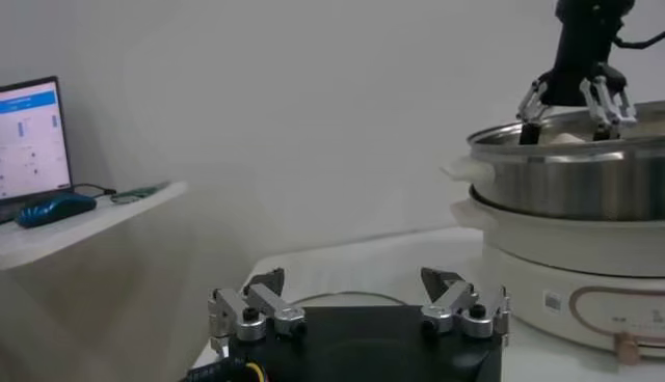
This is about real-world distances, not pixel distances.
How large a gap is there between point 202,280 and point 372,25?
0.681 meters

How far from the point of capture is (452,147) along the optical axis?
714 millimetres

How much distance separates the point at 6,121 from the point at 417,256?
856mm

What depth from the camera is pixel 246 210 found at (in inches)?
30.29

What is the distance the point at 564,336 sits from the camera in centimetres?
36.0

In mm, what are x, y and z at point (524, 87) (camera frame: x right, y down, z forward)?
(376, -213, 677)

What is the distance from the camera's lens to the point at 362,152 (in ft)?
2.379

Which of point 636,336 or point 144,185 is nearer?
point 636,336

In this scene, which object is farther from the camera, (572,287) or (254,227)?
(254,227)

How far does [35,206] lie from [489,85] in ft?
2.571

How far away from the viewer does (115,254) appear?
2.652 ft

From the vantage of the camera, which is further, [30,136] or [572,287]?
[30,136]

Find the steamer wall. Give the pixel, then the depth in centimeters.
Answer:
[582, 181], 30.5 centimeters

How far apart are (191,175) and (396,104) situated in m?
0.470

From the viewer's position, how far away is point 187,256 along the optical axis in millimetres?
803

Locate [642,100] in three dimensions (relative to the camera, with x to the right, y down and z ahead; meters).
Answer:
(0.612, -0.187, 0.674)

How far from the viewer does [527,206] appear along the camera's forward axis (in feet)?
1.160

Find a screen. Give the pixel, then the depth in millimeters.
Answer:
[31, 135], 675 millimeters

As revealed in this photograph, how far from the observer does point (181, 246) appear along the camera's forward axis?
0.797 metres
